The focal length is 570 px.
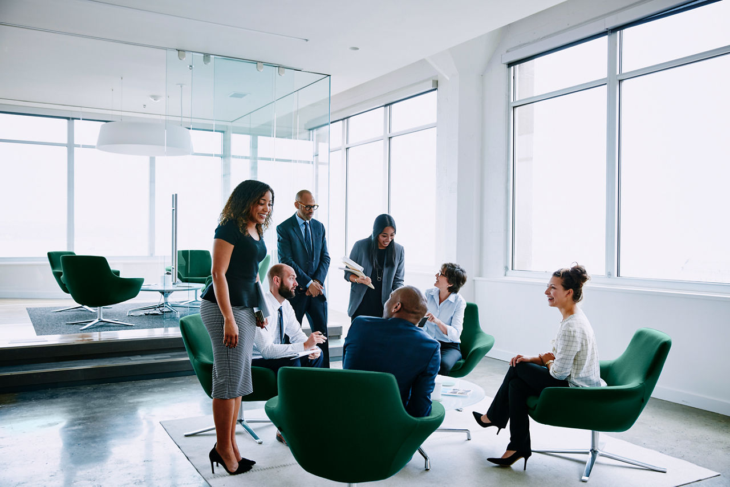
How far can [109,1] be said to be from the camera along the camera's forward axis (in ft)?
15.1

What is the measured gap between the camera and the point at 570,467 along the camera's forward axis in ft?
10.7

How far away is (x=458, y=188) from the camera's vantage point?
6527 millimetres

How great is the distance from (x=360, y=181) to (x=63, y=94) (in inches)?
189

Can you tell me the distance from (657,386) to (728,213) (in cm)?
153

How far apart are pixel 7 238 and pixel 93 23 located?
20.5ft

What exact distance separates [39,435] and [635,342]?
3755mm

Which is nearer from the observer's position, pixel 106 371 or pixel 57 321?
pixel 106 371

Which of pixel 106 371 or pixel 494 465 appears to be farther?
pixel 106 371

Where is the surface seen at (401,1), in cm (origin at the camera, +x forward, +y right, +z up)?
(461, 29, 195)

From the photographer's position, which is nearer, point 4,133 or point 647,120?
point 647,120

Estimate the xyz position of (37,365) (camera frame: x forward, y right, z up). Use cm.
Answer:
(507, -290, -108)

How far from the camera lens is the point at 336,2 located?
463cm

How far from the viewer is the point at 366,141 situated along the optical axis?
9.02m

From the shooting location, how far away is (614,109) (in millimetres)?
5301

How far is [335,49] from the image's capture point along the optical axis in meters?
5.86

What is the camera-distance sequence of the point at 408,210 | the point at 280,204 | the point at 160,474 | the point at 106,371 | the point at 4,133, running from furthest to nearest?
the point at 4,133 > the point at 408,210 > the point at 280,204 > the point at 106,371 > the point at 160,474

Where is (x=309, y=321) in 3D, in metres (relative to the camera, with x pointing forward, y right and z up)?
(4.68, -0.45, -0.64)

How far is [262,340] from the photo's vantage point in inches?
130

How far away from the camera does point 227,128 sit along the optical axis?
584 cm

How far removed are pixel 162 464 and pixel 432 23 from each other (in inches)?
162

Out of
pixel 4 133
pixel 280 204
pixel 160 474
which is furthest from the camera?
pixel 4 133

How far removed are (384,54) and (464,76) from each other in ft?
3.40
